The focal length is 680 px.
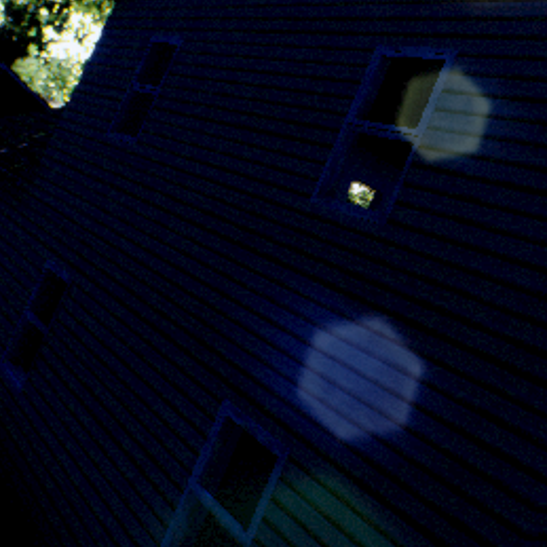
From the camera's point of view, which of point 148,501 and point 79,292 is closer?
point 148,501

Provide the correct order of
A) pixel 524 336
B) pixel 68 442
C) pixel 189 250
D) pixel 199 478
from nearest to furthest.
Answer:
pixel 524 336 → pixel 199 478 → pixel 189 250 → pixel 68 442

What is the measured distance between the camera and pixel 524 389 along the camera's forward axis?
4.02 metres

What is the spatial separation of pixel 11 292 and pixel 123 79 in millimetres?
3551

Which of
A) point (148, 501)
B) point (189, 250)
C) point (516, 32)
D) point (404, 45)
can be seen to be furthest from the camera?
point (189, 250)

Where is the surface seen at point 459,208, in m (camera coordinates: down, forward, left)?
(-0.49, 4.83, -1.38)

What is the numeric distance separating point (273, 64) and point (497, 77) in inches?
124

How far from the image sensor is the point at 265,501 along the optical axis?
18.1ft

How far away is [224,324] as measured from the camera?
6646 mm

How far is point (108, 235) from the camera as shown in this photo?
9134 millimetres

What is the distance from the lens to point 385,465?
4705mm

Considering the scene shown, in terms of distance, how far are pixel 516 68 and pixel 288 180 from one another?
2.52 m

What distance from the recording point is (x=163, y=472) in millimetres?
6681

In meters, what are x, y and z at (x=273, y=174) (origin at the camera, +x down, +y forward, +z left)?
(-1.00, 6.79, -0.04)

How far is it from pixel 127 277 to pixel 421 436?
15.7ft

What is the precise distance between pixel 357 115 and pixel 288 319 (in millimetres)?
1955

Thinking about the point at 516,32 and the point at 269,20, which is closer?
the point at 516,32

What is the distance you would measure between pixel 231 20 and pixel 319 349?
4867 millimetres

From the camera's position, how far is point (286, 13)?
755 cm

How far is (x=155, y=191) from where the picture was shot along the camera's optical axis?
8.57 meters

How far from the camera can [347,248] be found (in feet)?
18.5

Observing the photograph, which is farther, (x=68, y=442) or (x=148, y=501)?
(x=68, y=442)

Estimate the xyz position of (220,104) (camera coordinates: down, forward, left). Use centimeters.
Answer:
(-198, 802, 56)
